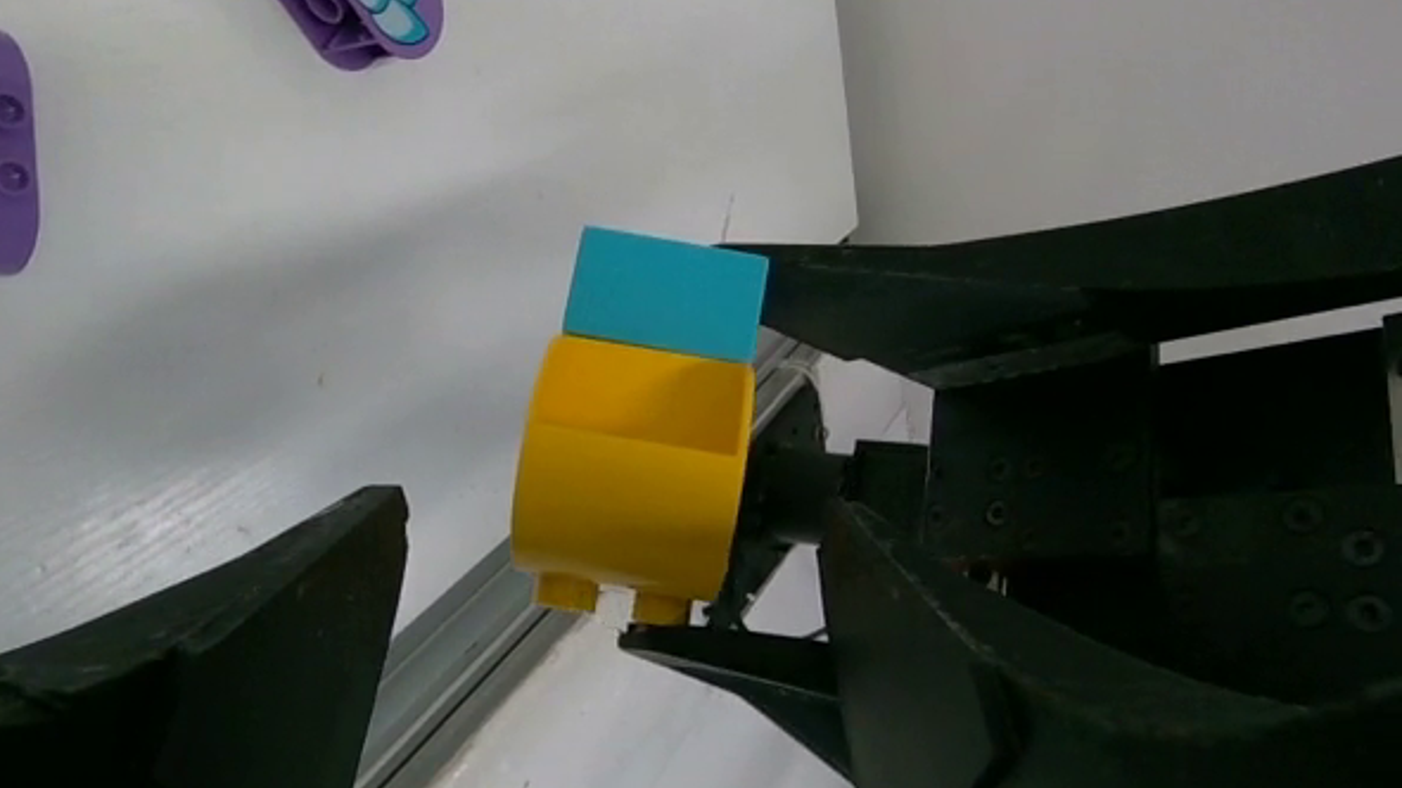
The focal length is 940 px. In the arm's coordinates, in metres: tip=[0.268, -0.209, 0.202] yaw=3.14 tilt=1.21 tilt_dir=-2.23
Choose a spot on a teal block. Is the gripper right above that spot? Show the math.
Teal block: pixel (651, 293)
Going straight down, the gripper lands at: (28, 449)
Offset right in the picture: about 0.007 m
Offset up in the picture: about 0.036 m
Picture right, in the arm's axes = (cos(yaw), sin(yaw)) = (cos(3.14), sin(3.14)) = (-1.000, 0.002)
Picture up, in the arm's axes = (-sin(yaw), cos(yaw)) = (-0.002, -1.000)
Move = offset right * picture right + offset up * picture up = 0.007 * (-1.000, 0.002) + 0.036 * (-0.002, -1.000) = (-0.007, -0.036) m
New position = tip + move = (0.268, -0.209) + (-0.007, -0.036) = (0.261, -0.245) m
Length of the move = sqrt((-0.007)^2 + (-0.036)^2) = 0.037 m
Lined up (within 0.02 m)? 0.037 >= 0.02, so no
